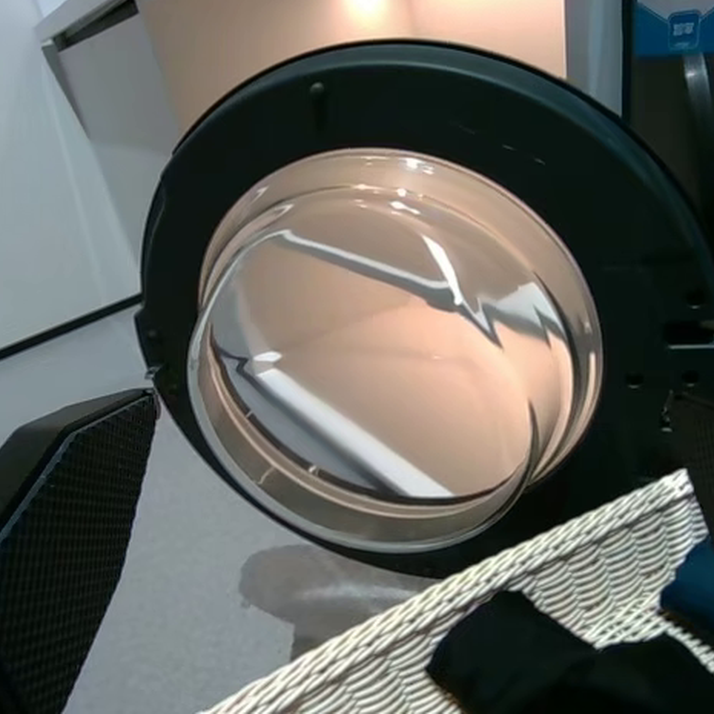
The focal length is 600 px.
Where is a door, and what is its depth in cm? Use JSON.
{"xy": [395, 346], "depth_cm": 38.5}
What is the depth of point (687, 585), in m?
0.34
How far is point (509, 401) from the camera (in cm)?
37.2
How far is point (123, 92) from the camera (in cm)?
114.3
